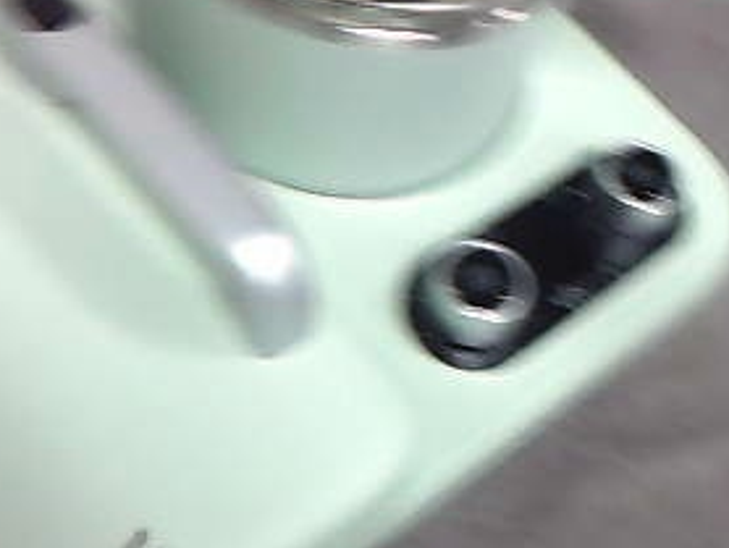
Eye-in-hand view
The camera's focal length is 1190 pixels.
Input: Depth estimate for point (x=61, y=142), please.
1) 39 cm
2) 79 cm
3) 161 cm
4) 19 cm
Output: 1) 39 cm
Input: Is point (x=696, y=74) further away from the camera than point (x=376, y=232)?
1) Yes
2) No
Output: 1) Yes
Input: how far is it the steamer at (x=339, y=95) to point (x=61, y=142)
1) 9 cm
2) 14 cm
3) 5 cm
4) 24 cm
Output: 1) 9 cm
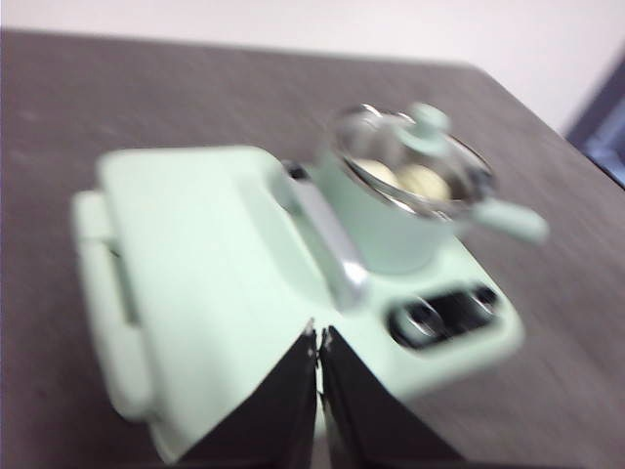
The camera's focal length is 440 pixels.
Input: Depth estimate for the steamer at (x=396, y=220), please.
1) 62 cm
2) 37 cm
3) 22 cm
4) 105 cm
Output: 2) 37 cm
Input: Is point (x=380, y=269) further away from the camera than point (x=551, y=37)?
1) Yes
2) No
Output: 2) No
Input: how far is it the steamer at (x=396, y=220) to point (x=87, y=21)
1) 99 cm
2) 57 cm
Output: 2) 57 cm
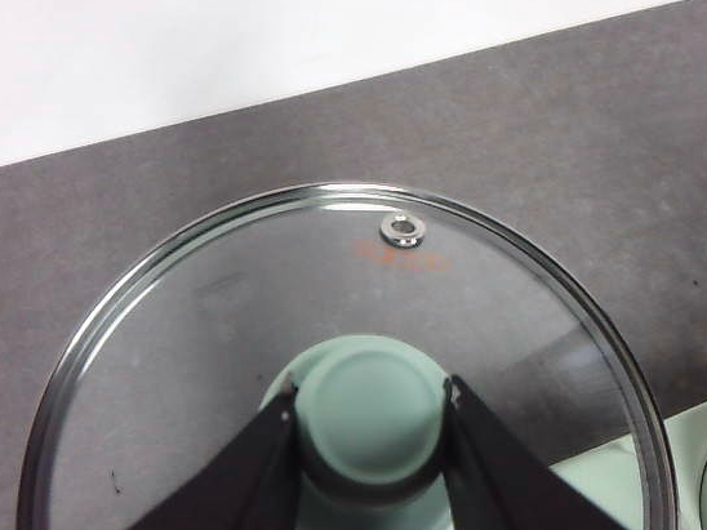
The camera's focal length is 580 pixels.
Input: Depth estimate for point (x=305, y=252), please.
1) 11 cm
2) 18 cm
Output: 2) 18 cm
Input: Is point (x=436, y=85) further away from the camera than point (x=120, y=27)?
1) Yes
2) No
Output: 1) Yes
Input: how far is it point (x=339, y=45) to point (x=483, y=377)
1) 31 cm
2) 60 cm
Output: 1) 31 cm
